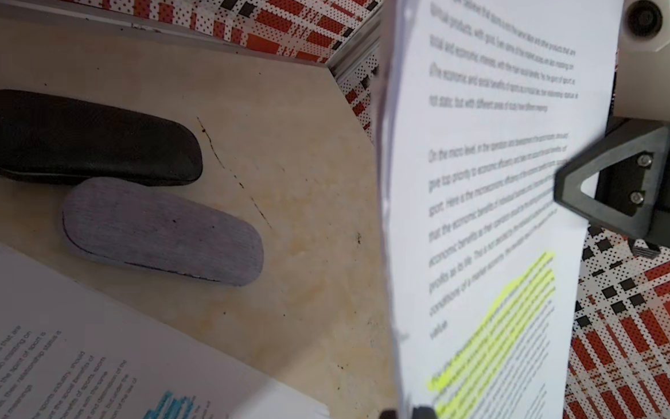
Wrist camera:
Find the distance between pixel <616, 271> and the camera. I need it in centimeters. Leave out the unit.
62.8
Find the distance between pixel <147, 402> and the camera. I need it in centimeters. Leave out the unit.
31.1
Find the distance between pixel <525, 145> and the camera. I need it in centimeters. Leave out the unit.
14.3
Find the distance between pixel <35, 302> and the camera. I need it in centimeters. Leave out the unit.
30.0
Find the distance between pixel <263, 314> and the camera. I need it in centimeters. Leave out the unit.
41.1
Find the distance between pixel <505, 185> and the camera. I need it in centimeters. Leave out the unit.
13.4
